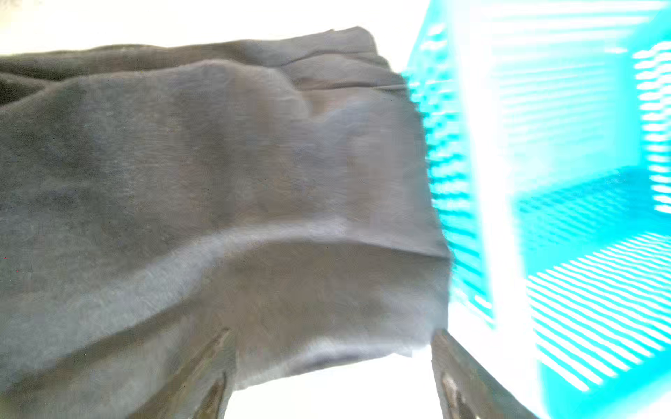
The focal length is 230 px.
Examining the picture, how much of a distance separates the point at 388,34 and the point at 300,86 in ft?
0.352

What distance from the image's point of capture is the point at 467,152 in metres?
0.106

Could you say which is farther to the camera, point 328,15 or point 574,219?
point 574,219

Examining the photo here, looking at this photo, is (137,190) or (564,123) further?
(564,123)

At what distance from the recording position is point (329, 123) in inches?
5.56

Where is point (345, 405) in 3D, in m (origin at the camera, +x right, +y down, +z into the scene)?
(0.008, 0.150, 0.190)

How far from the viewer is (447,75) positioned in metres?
0.117

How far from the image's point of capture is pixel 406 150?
0.494 feet

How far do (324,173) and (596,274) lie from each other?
25.5 cm

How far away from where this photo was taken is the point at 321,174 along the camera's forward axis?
14.6 cm

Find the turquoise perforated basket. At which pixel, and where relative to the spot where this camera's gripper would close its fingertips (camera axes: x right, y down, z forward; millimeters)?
[581,182], offset (262, -76, 154)

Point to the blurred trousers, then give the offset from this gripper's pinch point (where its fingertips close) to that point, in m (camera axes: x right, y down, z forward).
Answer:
(217, 182), offset (-0.068, -0.065, 0.043)

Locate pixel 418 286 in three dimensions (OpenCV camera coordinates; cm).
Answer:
(5.2, 4.6, 14.6)

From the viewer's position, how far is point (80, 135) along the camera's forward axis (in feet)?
0.373

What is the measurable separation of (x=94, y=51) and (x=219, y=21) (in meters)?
0.079

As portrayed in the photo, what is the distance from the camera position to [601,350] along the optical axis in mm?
149

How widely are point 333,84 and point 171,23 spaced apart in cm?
12.3

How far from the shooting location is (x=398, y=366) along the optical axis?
20.2cm

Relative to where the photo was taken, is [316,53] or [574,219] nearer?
[316,53]
